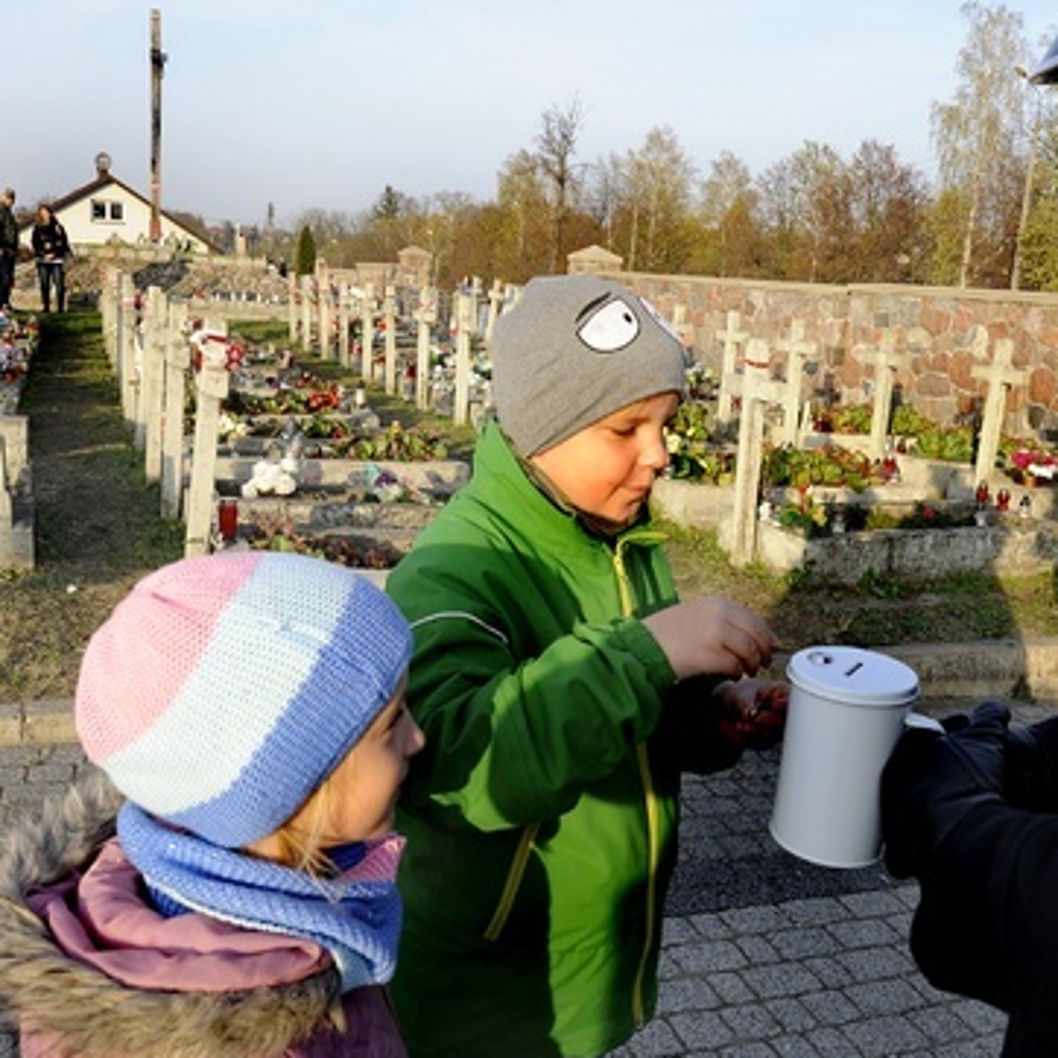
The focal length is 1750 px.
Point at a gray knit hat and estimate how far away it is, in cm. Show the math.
Pixel: (577, 358)
Edge pixels: (495, 396), (664, 322)
Apparent size = √((664 − 495)² + (396 − 322)²) = 184 px
True size ≈ 17.8 cm
Depth = focal length × true size / apparent size = 1750 × 17.8 / 184 = 169.3 cm
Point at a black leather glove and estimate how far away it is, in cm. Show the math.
Pixel: (939, 781)
Edge pixels: (887, 869), (1001, 702)
Apparent size = √((1001 − 887)² + (869 − 702)²) = 202 px
True size ≈ 15.0 cm
Depth = focal length × true size / apparent size = 1750 × 15.0 / 202 = 130.0 cm
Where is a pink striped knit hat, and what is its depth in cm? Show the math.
Pixel: (238, 688)
Edge pixels: (89, 758), (396, 606)
Apparent size = √((396 − 89)² + (758 − 606)²) = 343 px
True size ≈ 25.7 cm
Depth = focal length × true size / apparent size = 1750 × 25.7 / 343 = 131.1 cm
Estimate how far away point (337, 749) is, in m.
1.342
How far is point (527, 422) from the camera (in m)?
1.682
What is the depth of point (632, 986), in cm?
171.8
